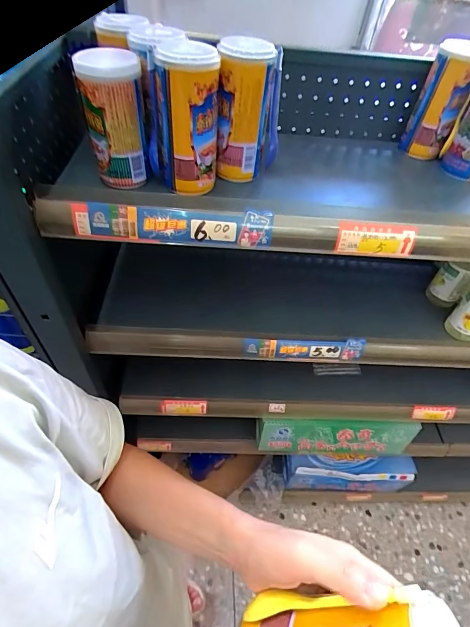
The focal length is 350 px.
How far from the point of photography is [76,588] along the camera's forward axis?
0.241m

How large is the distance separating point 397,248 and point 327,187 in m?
0.121

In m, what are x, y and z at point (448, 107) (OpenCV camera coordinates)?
(0.316, -0.304, 0.517)

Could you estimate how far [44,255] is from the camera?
0.420 m

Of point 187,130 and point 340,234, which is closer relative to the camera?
point 187,130

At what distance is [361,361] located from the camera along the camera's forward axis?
0.623 metres

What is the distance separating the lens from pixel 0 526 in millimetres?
208

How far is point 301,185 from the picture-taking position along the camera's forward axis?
454 mm

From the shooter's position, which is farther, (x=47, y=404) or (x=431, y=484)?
(x=431, y=484)

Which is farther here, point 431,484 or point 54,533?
point 431,484

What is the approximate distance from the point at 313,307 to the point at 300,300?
29mm

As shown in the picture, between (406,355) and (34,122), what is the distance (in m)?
0.661

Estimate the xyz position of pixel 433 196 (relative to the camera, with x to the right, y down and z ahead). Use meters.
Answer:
(0.295, -0.173, 0.518)

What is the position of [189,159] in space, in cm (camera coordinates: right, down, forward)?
(-5.2, -17.3, 39.2)

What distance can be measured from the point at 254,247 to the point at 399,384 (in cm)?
61.8

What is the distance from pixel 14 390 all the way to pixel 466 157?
63.0 cm

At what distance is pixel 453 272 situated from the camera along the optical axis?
644mm

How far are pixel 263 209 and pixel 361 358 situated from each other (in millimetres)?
353

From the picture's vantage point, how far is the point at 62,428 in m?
0.278

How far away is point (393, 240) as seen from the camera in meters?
0.425

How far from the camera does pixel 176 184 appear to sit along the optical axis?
423mm

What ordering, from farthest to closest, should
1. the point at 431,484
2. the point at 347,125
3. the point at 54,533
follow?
the point at 431,484 > the point at 347,125 > the point at 54,533

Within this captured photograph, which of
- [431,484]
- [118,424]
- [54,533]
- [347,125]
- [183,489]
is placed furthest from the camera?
[431,484]
